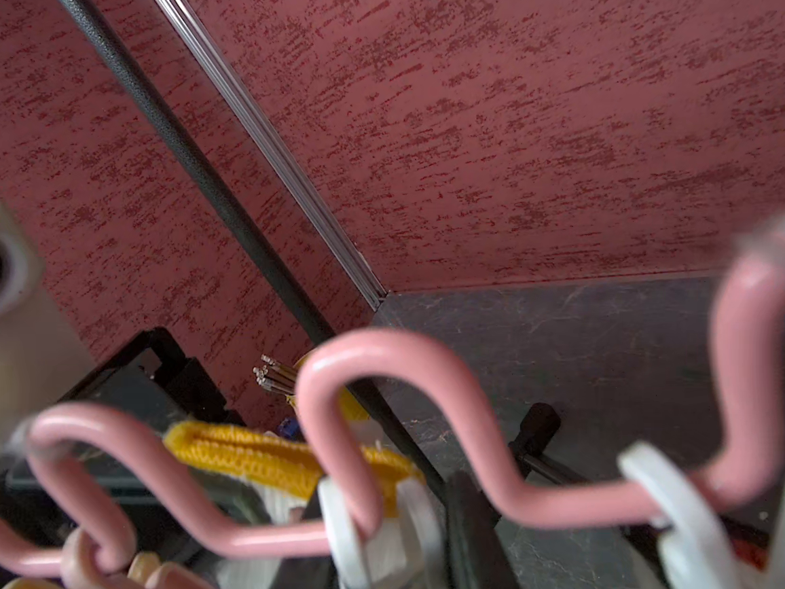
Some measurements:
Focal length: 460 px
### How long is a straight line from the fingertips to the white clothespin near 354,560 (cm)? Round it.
Approx. 3 cm

